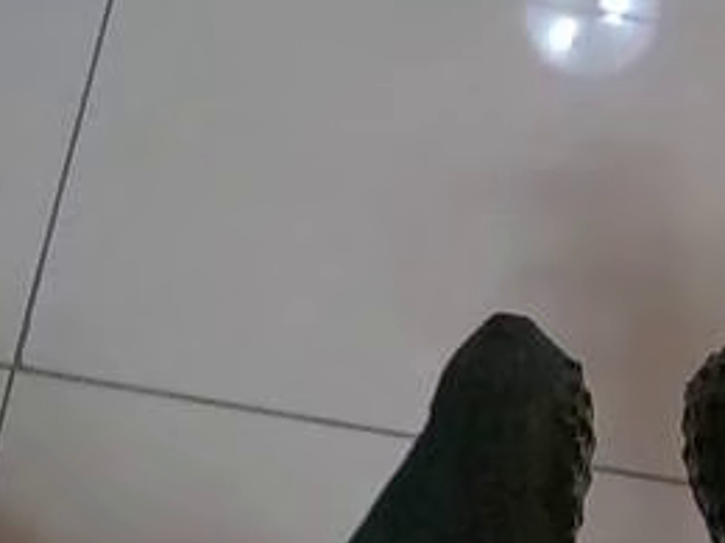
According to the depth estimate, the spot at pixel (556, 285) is 70.3 cm from the camera.
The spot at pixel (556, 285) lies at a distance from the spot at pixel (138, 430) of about 27.4 cm.
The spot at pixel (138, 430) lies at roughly 72.3 cm from the camera.
